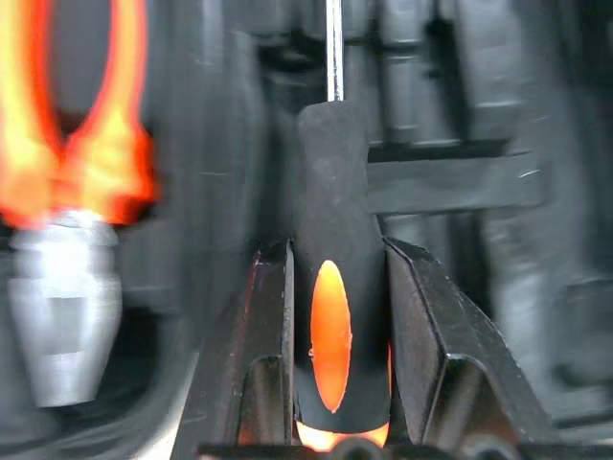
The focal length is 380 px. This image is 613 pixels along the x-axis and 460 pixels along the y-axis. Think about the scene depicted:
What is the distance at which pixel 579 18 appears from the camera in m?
0.116

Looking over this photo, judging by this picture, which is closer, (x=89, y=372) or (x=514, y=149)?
(x=89, y=372)

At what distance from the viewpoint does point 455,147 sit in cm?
11.3

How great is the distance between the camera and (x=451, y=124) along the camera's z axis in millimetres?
112

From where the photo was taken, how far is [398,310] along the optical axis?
7.5cm

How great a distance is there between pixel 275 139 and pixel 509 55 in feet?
0.262

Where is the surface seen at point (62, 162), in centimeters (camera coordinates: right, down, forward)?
(-6.5, -1.9, 10.0)

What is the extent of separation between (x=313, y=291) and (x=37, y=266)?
0.072 m

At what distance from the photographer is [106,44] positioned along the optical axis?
0.347ft

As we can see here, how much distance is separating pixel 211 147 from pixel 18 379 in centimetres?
7.6

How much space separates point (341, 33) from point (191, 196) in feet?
0.209

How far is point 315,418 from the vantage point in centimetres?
8.2

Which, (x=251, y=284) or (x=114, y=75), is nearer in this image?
(x=251, y=284)

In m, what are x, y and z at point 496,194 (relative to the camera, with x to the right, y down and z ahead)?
(0.059, -0.012, 0.116)

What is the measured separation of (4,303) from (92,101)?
58 millimetres

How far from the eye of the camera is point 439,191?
0.375 feet

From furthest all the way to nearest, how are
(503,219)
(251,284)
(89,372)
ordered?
(503,219), (89,372), (251,284)

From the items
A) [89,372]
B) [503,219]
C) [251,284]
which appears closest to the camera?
[251,284]

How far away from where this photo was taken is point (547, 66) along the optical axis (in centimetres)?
12.1

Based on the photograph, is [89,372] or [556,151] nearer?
[89,372]

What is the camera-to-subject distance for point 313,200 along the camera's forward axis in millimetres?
84

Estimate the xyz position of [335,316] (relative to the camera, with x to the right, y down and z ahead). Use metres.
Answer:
(0.006, 0.018, 0.078)

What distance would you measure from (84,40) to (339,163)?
84 millimetres
